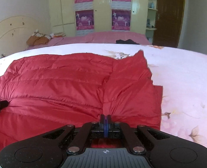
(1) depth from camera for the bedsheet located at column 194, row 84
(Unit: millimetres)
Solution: Maybe 248 millimetres.
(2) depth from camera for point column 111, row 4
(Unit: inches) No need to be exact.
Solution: 70 inches, roughly.
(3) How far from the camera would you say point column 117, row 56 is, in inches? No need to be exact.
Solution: It's roughly 15 inches from the lens.
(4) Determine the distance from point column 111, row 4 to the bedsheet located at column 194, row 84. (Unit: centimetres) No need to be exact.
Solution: It comes to 221 centimetres.
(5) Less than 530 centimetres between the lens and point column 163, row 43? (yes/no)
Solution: yes
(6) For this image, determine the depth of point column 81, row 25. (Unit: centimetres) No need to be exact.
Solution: 208 centimetres.
